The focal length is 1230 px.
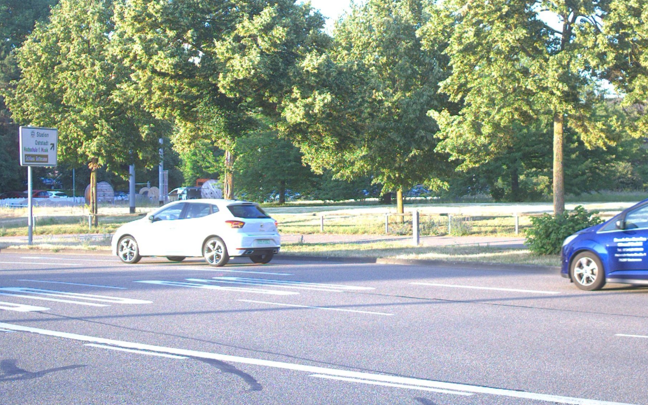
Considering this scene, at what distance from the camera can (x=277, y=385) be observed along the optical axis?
9797mm

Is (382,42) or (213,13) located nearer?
(213,13)

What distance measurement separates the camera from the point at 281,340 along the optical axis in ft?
41.7

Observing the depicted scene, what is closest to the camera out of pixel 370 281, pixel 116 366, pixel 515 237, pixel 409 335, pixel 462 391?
pixel 462 391

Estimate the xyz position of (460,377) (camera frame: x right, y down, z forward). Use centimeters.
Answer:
(113, 144, 1027)

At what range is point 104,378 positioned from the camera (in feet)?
32.8

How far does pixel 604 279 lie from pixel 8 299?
910 centimetres

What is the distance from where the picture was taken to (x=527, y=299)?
18.1 meters

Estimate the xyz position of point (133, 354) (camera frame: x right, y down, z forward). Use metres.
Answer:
(-1.77, 1.41, 11.46)

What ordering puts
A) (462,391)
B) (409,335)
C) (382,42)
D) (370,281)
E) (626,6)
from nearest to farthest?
(462,391) < (409,335) < (370,281) < (626,6) < (382,42)

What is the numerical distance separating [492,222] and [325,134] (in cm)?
912

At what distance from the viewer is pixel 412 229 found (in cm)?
3792

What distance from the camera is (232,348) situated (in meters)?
11.9

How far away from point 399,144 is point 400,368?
2771 cm

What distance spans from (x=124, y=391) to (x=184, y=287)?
10707 millimetres

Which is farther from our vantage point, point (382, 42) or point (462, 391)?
point (382, 42)

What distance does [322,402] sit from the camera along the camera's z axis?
8985 mm

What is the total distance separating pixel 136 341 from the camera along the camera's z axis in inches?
493

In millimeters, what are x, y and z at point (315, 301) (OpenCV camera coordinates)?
(-117, 1392, 17488)

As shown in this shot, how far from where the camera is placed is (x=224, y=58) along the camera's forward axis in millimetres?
32517

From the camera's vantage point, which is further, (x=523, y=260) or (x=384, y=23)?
(x=384, y=23)

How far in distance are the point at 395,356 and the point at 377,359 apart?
13.9 inches

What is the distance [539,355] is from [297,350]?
7.60 feet
